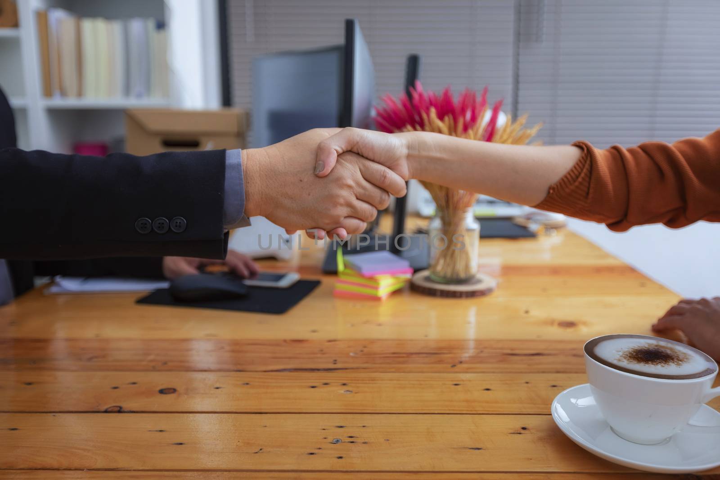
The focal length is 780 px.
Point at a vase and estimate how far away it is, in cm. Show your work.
Pixel: (453, 246)
Edges: (452, 283), (456, 210)
Span in the image = √((456 - 452)² + (283 - 210)²) = 73 px
Physical span ≈ 11.3 cm
Depth = focal length × physical span / span in the image = 780 × 11.3 / 73 = 120.7 cm
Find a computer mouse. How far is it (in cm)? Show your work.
Pixel: (207, 288)
Edges: (170, 289), (247, 286)
Span in the image = √((247 - 170)² + (289 - 286)²) = 77 px
Physical span ≈ 11.4 cm
Depth = focal length × physical span / span in the image = 780 × 11.4 / 77 = 115.5 cm
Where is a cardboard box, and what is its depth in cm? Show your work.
Pixel: (184, 130)
Edges: (125, 132), (248, 126)
Span in the image = √((248 - 125)² + (132 - 126)²) = 123 px
Physical span ≈ 29.7 cm
Depth = focal length × physical span / span in the image = 780 × 29.7 / 123 = 188.3 cm
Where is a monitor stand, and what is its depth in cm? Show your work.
Pixel: (404, 250)
Edges: (325, 255), (428, 248)
Span in the image = √((428 - 325)² + (255 - 248)²) = 103 px
Physical span ≈ 19.5 cm
Depth = focal length × physical span / span in the image = 780 × 19.5 / 103 = 147.7 cm
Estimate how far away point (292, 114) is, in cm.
158.1
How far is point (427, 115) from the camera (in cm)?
113.7
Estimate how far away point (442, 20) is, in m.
2.514
